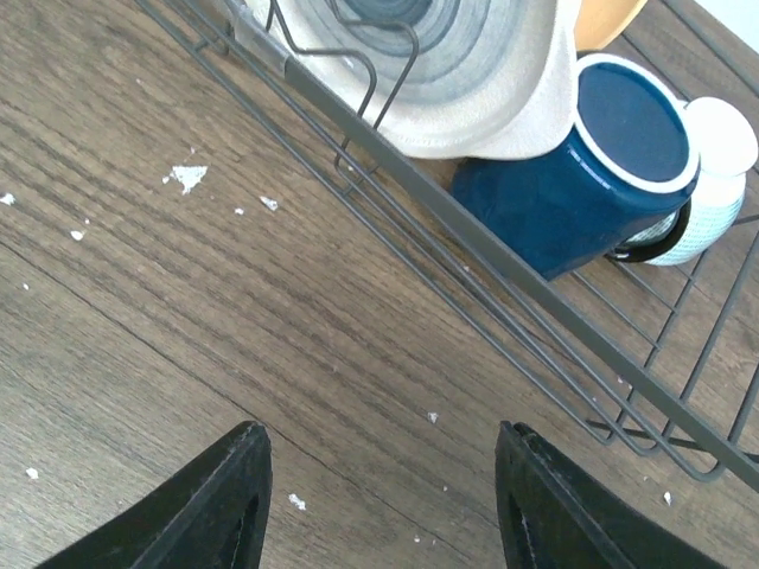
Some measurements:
sideways alignment to the blue mug: 76 mm right
Vertical direction from the gripper axis to the blue mug in wrist view: up
axial distance tip to the blue mug: 122 mm
